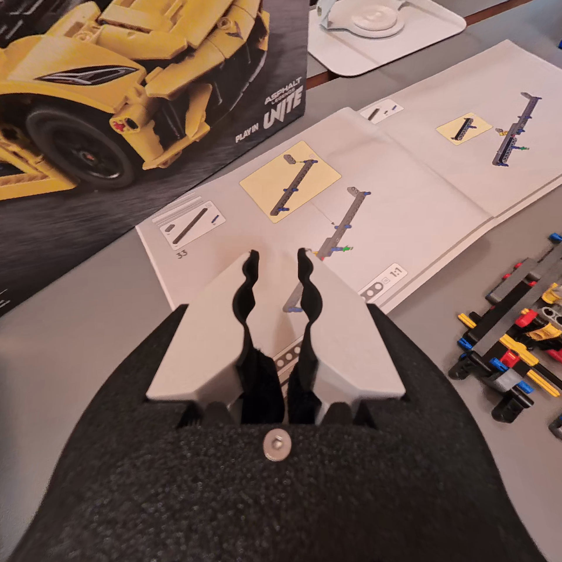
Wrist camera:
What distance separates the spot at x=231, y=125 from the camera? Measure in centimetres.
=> From the viewpoint of this photo, the spot at x=231, y=125 is 22.3 centimetres away.
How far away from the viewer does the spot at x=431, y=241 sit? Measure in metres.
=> The camera sees the spot at x=431, y=241 at a depth of 0.186 metres.
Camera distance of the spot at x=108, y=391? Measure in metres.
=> The spot at x=108, y=391 lies at roughly 0.063 metres from the camera.
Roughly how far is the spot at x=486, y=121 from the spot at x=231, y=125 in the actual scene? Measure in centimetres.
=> A straight line from the spot at x=486, y=121 to the spot at x=231, y=125 would be 27.8 centimetres long.
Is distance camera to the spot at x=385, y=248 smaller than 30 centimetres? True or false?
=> true
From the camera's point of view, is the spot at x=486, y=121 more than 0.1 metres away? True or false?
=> true
